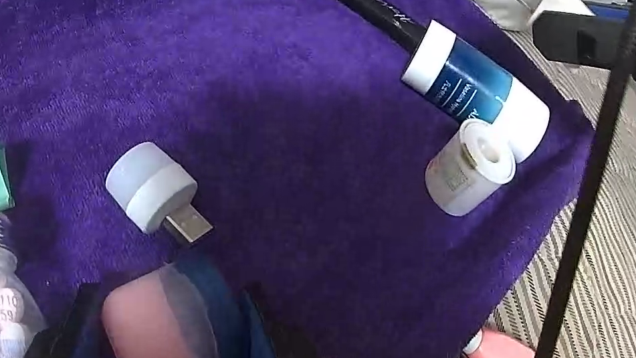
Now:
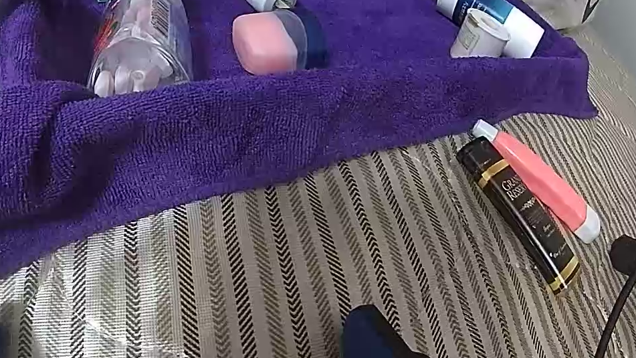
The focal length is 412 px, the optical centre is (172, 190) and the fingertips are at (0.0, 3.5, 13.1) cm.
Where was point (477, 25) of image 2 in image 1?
[473, 164]
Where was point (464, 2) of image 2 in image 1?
[447, 80]
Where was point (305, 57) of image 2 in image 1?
out of view
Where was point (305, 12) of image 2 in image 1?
[208, 253]
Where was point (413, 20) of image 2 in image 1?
[374, 134]
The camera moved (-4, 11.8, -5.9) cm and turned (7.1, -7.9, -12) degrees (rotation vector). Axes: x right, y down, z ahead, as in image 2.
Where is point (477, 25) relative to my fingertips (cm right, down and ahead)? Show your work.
Same point in image 1: (473, 164)
Lens distortion: too large to triangulate
Depth ~ 16.2 cm
Right of the camera ~ 16.4 cm
Down from the camera ~ -8.9 cm
Offset = (right, down, depth) - fingertips = (16.4, -8.9, 16.2) - (0.0, 3.5, 13.1) = (16.4, -12.4, 3.1) cm
Is that point where the fingertips would close? no
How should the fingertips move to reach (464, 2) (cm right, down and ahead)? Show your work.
Same point in image 1: (447, 80)
Lens distortion: too large to triangulate
Depth ~ 19.4 cm
Right of the camera ~ 18.8 cm
Down from the camera ~ -12.1 cm
Offset = (right, down, depth) - fingertips = (18.8, -12.1, 19.4) - (0.0, 3.5, 13.1) = (18.8, -15.6, 6.3) cm
Is that point where the fingertips would close? no
